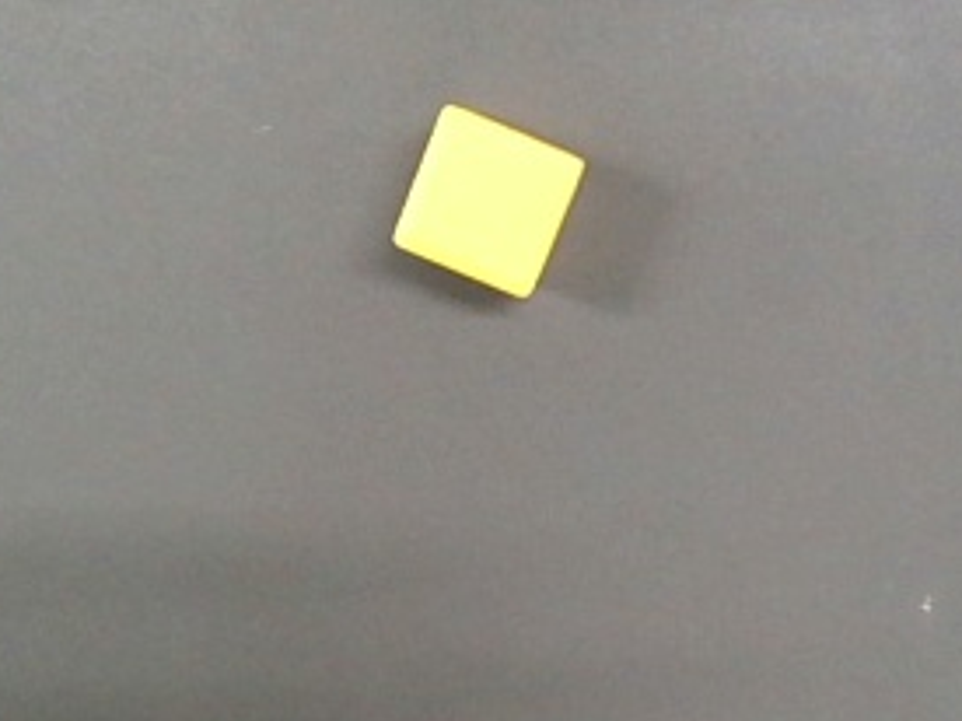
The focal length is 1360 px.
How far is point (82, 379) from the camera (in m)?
0.517
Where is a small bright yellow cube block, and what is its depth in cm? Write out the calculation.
Pixel: (487, 197)
Edge pixels: (459, 270), (517, 131)
Size in the image = √((517 - 459)² + (270 - 131)²) = 151 px
Actual size ≈ 5.0 cm
Distance = focal length · actual size / size in the image = 1360 · 5.0 / 151 = 45.0 cm
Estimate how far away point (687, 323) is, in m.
0.507
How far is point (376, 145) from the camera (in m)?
0.497
